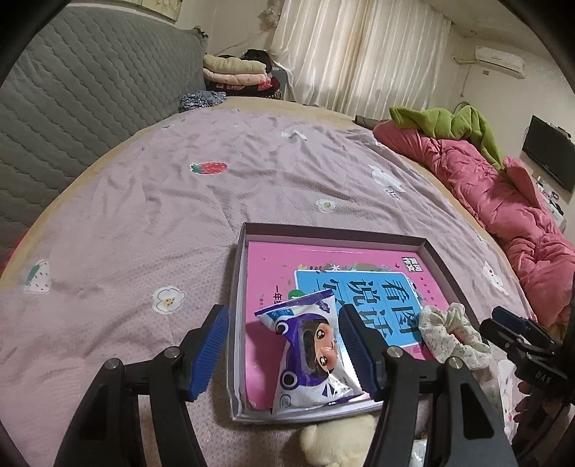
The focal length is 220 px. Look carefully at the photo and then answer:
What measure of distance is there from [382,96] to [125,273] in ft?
10.073

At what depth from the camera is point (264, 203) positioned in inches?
13.91

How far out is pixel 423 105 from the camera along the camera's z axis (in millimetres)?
2084

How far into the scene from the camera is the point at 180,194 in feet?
1.065

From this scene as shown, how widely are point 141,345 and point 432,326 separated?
1.013 feet

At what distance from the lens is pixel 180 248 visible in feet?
0.820

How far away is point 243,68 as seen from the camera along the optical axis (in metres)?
1.195

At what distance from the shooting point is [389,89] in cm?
200.3

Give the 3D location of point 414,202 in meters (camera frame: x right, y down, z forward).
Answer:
(0.311, -0.117, 0.457)

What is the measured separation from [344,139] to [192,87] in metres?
1.015

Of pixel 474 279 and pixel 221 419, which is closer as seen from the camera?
pixel 221 419

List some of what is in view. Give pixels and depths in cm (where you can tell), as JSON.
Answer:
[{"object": "grey padded headboard", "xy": [79, 93]}, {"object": "red duvet", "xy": [502, 201]}, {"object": "floral scrunchie", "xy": [449, 334], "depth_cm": 19.9}, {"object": "shallow box", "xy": [330, 235], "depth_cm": 30.3}, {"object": "lilac quilt", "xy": [216, 201], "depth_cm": 33.1}, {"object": "cream plush toy", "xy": [337, 442]}]

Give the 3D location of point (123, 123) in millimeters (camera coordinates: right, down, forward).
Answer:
(-533, -423, 488)

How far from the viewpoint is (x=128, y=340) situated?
0.520 feet

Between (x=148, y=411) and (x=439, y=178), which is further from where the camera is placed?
(x=439, y=178)

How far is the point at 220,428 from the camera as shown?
0.404 ft

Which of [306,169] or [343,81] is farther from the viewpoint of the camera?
[343,81]

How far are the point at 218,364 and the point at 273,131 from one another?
0.655 meters
